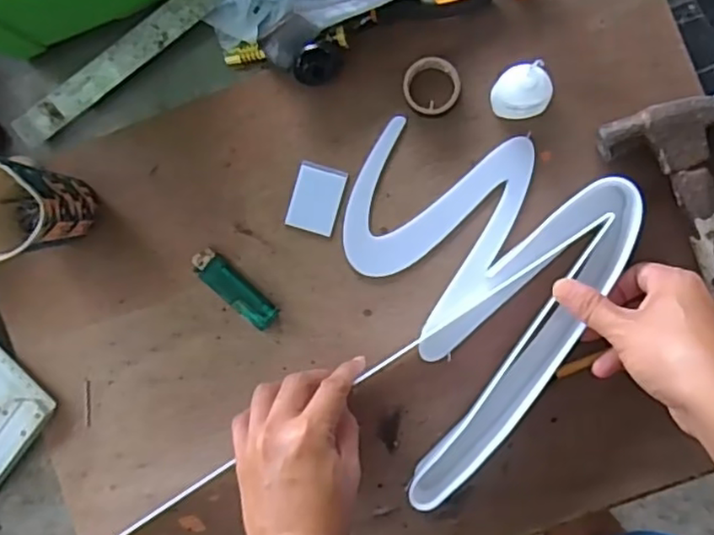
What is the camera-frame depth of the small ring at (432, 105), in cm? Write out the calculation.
Opposite edges: (432, 56), (432, 117)
Real span across the view ≈ 4.8 cm
Span in the image = 117 - 56 = 61 px
Focal length ≈ 640 px
Depth = focal length × real span / span in the image = 640 × 4.8 / 61 = 50.4 cm
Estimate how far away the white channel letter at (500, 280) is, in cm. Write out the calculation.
Opposite edges: (394, 117), (426, 511)
Real span across the view ≈ 30.6 cm
Span in the image = √((426 - 394)² + (511 - 117)²) = 395 px
Depth = focal length × real span / span in the image = 640 × 30.6 / 395 = 49.6 cm
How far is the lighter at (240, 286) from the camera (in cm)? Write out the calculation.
Opposite edges: (197, 254), (273, 325)
Real span across the view ≈ 8.5 cm
Span in the image = √((273 - 197)² + (325 - 254)²) = 104 px
Depth = focal length × real span / span in the image = 640 × 8.5 / 104 = 52.3 cm
